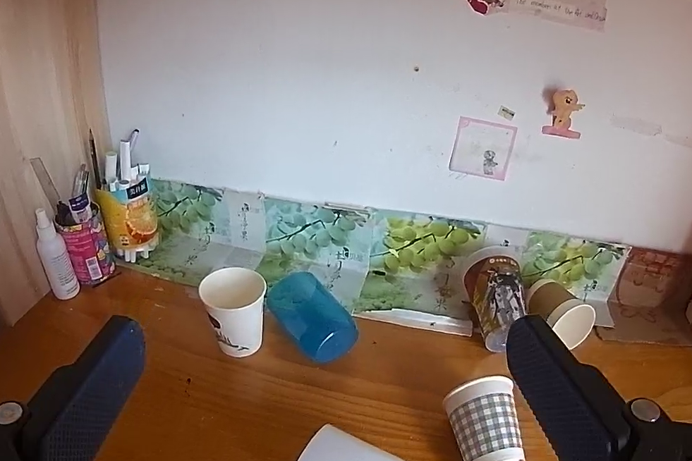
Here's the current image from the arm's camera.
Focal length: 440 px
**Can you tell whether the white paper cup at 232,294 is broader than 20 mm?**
yes

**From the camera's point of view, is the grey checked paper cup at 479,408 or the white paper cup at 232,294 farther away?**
the white paper cup

